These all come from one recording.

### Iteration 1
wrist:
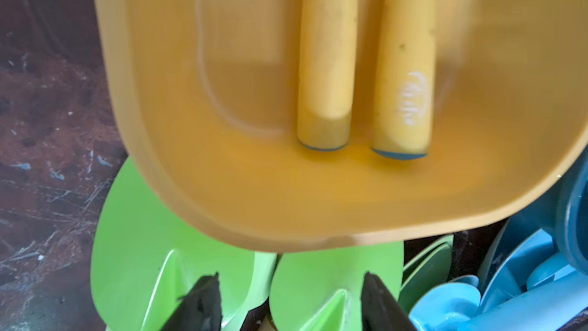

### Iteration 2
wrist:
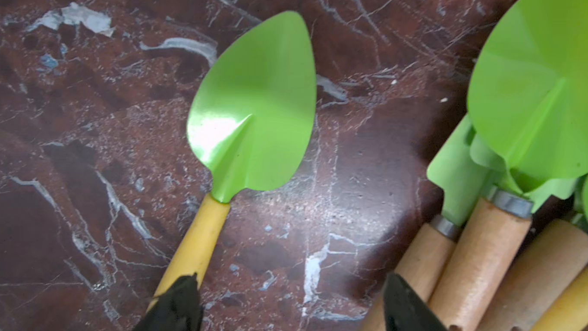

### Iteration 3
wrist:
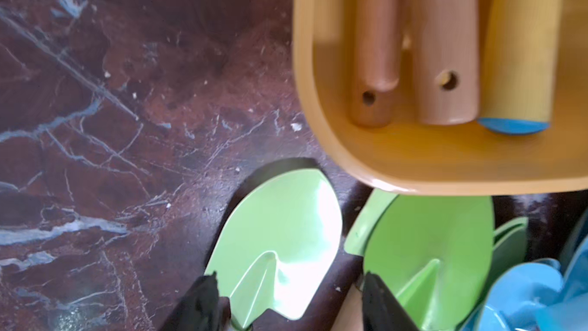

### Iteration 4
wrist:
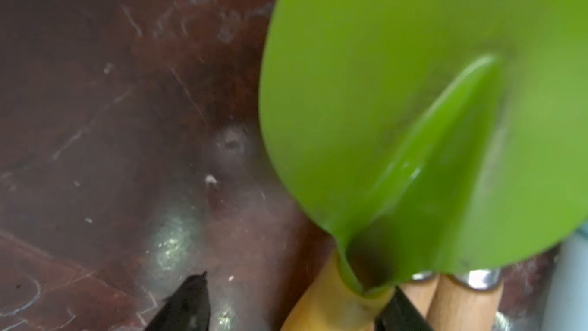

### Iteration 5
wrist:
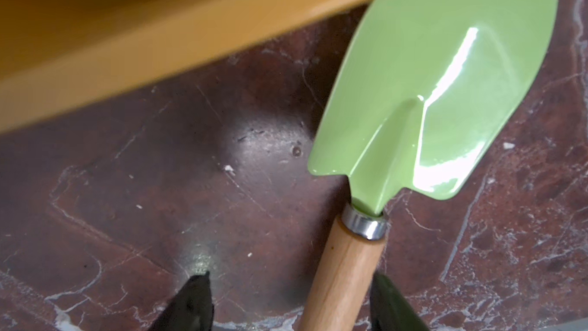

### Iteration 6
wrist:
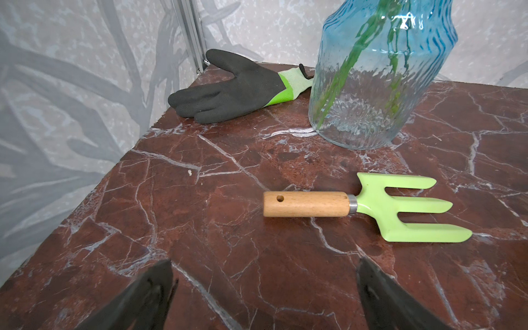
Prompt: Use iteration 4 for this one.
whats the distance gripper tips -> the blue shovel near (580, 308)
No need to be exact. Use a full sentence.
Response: The gap from the gripper tips to the blue shovel near (580, 308) is around 12 centimetres.

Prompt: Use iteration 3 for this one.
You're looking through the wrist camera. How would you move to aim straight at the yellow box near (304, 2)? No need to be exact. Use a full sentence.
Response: Pointing the fingers straight at the yellow box near (304, 2) calls for a shift of 0 centimetres right and 8 centimetres up.

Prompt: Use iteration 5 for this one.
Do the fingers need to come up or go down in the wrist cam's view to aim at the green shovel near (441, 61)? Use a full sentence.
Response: To be aimed dead at the green shovel near (441, 61), I should move in my camera view up.

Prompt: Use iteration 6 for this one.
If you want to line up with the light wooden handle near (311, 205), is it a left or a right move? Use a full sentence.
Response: For alignment with the light wooden handle near (311, 205), the direction of travel is right.

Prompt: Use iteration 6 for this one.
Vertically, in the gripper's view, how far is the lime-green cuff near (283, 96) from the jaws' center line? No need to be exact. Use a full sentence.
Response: Looking through the wrist camera, the vertical separation between the gripper's forward line and the lime-green cuff near (283, 96) is 4 centimetres up.

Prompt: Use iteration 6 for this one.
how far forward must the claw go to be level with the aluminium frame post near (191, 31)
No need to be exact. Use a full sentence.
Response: Only counting the approach direction, the aluminium frame post near (191, 31) is forward of the fingertip plane by 39 centimetres.

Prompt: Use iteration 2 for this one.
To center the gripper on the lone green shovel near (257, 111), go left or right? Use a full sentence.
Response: Measured against the claw, the lone green shovel near (257, 111) lies left.

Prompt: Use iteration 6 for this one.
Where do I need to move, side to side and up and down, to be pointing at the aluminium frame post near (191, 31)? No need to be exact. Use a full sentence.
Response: For a straight-on approach to the aluminium frame post near (191, 31), shift the end effector 15 centimetres left and 14 centimetres up.

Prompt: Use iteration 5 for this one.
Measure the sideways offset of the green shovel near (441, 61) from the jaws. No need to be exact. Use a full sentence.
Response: To line the gripper up with the green shovel near (441, 61), it needs to move 5 centimetres right.

